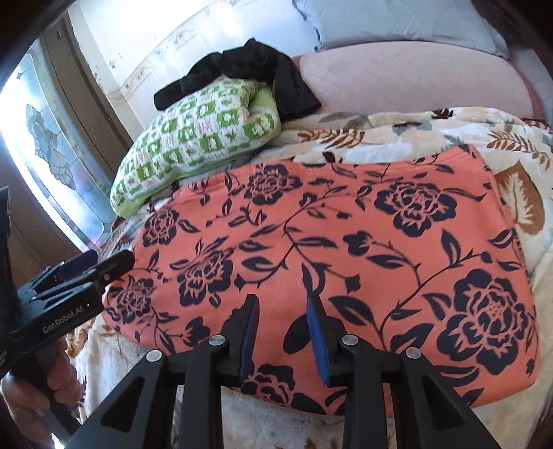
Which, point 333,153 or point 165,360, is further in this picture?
point 333,153

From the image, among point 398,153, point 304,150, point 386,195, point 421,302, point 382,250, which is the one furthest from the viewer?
point 304,150

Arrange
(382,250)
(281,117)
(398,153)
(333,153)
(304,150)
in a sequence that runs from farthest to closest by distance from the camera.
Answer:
(281,117) → (304,150) → (333,153) → (398,153) → (382,250)

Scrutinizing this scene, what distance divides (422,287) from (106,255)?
666 mm

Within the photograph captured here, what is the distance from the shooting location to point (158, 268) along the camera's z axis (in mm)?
241

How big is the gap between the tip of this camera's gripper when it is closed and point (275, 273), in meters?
0.035

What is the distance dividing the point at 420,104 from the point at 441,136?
4.74 inches

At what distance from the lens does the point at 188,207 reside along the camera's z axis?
0.970ft

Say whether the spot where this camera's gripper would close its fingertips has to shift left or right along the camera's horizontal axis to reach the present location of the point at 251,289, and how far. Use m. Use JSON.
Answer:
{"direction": "left", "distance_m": 0.024}

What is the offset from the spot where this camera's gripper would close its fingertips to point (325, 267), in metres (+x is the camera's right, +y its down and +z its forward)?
(0.031, -0.019, 0.022)

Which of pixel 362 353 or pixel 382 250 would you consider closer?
pixel 362 353

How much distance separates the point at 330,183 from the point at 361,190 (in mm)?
43

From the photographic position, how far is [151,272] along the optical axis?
0.787 feet

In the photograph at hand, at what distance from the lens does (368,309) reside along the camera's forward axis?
125 millimetres

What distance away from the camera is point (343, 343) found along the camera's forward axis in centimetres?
7.5

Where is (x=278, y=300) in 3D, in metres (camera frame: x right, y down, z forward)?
(-0.001, 0.041, 0.148)

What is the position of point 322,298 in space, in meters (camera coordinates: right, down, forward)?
(0.028, 0.037, 0.138)

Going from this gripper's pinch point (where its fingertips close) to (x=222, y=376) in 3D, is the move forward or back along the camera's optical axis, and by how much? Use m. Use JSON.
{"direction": "back", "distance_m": 0.064}

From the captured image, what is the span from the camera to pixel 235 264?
7.09 inches

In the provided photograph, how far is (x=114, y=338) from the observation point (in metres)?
0.210

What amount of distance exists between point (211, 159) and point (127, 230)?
0.322 metres

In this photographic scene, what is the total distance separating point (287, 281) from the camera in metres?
0.153

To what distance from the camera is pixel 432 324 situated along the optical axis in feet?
0.327

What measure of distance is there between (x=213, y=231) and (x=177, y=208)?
102 millimetres

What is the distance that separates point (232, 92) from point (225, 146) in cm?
12.3

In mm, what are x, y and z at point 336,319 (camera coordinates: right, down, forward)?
(27, 37, 95)

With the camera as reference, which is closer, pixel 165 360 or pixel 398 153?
pixel 165 360
